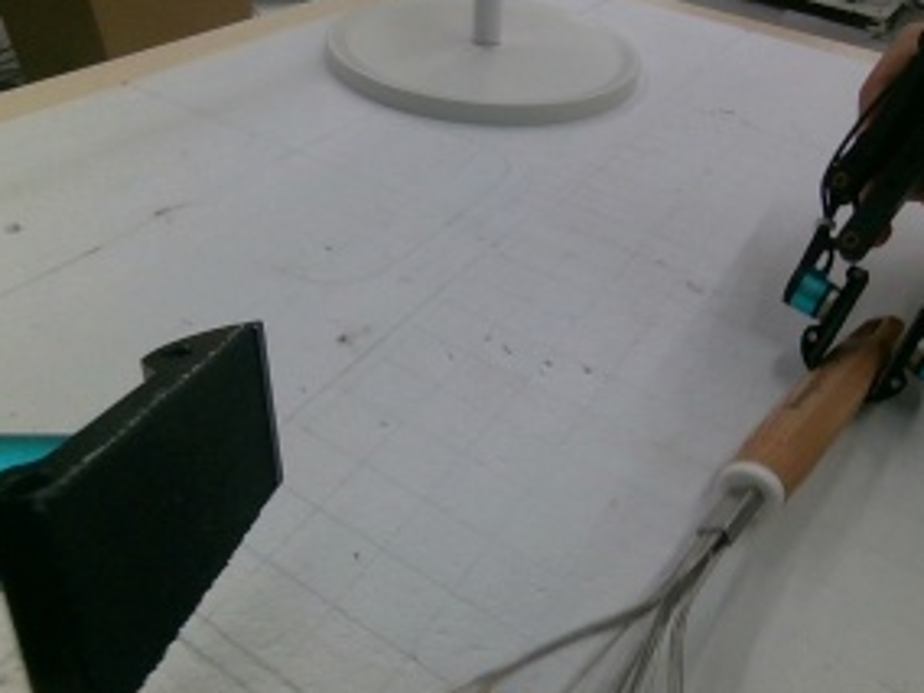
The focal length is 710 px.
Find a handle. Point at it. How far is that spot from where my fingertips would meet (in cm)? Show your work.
Where the fingertips would meet: at (603, 362), depth ≈ 11.4 cm
Handle: at (785, 447), depth ≈ 21.4 cm
Ahead = object depth - fingertip depth = 21.4 - 11.4 = 10.0 cm
Right of the fingertips ≈ 6.4 cm
Down from the fingertips ≈ 3.2 cm
Straight-line distance = √(ahead² + right² + down²) = √(10.0² + 6.4² + 3.2²) = 12.3 cm
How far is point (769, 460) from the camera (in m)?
0.210
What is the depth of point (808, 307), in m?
0.263
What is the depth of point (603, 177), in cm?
37.4
